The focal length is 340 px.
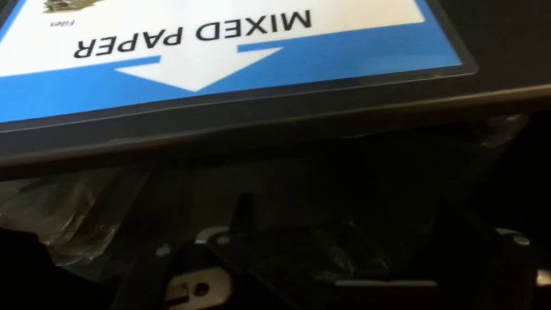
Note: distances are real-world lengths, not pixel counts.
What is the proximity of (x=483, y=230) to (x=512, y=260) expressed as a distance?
2.6 cm

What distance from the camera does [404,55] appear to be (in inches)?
7.17

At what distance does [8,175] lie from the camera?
18.1 cm

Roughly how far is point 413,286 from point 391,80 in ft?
0.37

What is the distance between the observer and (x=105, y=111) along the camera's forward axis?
180 mm

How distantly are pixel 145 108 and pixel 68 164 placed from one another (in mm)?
50

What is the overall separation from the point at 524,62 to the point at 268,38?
0.14 meters

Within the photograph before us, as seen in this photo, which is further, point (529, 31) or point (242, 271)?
point (529, 31)

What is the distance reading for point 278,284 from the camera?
0.281 ft

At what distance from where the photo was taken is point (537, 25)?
7.35 inches

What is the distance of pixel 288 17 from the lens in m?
0.21

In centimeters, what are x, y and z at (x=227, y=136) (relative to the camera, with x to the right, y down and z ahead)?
(-2.4, -0.9, 17.1)

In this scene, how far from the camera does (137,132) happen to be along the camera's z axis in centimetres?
17.1

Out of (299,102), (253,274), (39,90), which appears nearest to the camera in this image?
(253,274)

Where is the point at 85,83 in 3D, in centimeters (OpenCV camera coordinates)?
(-10.7, -4.0, 19.3)

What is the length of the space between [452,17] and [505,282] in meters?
0.17

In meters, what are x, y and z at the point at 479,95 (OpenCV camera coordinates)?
(0.101, -0.029, 0.165)

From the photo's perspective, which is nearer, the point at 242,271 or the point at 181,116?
the point at 242,271

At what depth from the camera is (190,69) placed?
0.19 metres

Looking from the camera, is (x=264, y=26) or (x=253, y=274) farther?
(x=264, y=26)

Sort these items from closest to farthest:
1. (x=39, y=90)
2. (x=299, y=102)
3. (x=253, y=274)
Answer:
1. (x=253, y=274)
2. (x=299, y=102)
3. (x=39, y=90)

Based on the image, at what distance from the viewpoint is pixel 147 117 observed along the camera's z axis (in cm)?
17.5

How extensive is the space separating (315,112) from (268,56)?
1.87 inches
